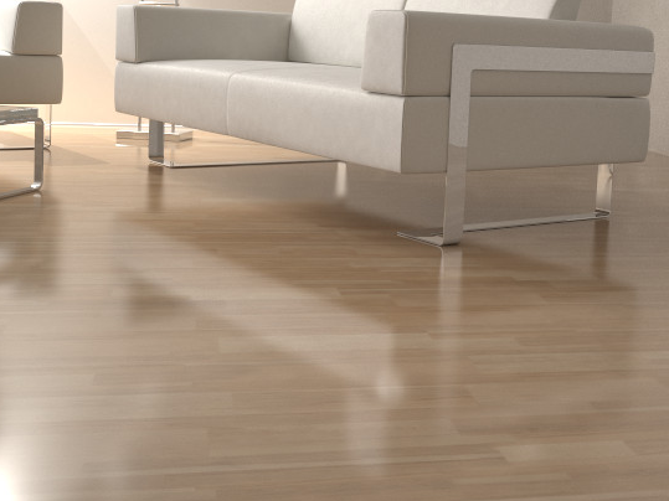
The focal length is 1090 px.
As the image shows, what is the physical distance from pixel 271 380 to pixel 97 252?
0.98 meters

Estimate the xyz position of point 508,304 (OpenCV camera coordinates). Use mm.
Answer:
(343, 107, 2148)

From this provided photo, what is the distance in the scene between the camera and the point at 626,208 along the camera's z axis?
3.39m

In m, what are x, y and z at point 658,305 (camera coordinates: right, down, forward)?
(0.65, 0.11, 2.17)

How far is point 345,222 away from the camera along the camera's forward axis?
2997 millimetres

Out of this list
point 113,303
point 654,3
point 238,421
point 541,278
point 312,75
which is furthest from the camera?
point 654,3

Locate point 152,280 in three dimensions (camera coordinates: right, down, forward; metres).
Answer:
(-0.37, 0.06, 2.27)

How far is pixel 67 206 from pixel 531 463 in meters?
2.04

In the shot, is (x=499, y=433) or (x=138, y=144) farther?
(x=138, y=144)

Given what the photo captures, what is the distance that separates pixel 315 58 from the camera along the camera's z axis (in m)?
3.98

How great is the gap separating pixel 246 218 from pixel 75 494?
1.77 m

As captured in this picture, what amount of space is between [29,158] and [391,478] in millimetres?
3104

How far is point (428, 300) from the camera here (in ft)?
7.09

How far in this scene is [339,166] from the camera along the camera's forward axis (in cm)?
419

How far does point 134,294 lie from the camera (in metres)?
2.16

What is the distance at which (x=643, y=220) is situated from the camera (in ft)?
10.5

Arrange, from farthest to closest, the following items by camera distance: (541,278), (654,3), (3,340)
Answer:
1. (654,3)
2. (541,278)
3. (3,340)

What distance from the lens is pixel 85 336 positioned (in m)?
1.87

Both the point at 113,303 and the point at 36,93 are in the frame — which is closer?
the point at 113,303

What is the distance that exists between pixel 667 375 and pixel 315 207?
1.65m

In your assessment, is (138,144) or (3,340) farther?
(138,144)

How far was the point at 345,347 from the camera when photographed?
184 centimetres

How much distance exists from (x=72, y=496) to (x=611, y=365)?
35.2 inches
